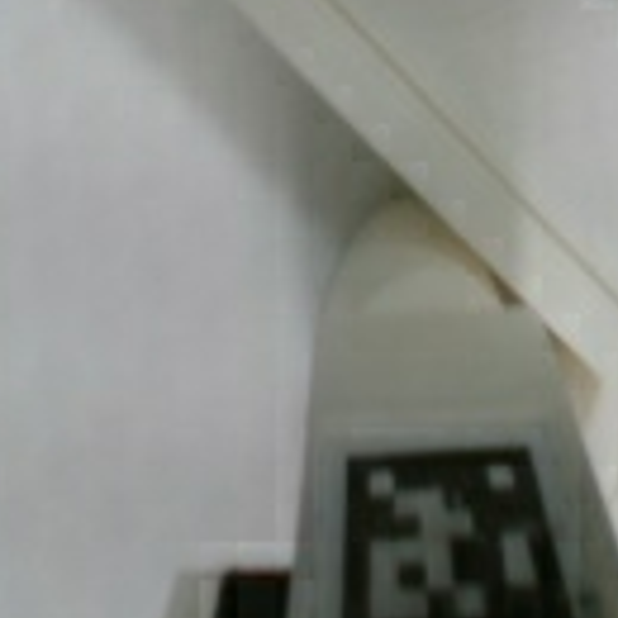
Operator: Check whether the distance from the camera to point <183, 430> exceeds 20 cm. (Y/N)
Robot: N
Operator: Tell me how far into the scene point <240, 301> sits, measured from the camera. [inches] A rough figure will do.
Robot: 5 in
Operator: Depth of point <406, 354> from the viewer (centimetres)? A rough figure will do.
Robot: 9 cm
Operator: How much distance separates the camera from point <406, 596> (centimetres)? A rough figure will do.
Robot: 6 cm
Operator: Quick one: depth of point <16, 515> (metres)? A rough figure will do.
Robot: 0.14 m
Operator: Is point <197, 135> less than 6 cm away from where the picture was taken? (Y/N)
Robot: N
